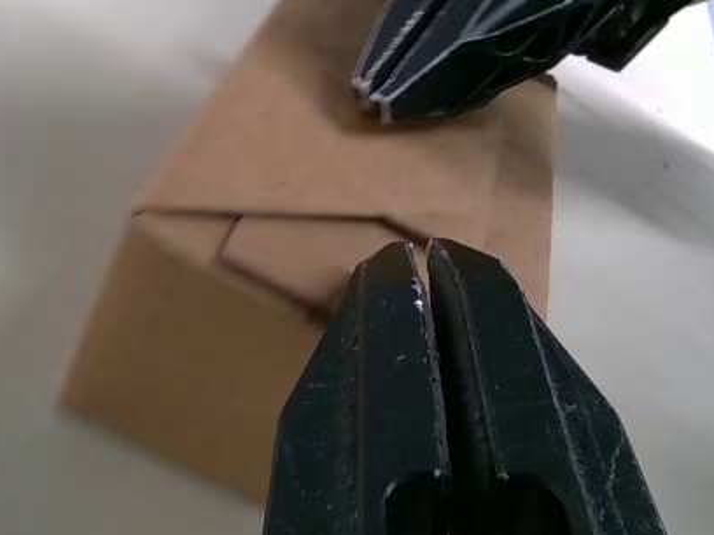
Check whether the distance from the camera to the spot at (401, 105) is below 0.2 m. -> Yes.
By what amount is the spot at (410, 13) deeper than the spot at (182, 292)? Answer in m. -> by 0.025 m
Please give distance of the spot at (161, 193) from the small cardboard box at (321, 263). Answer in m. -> Estimated: 0.024 m.
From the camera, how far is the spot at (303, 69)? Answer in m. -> About 0.121 m from the camera.
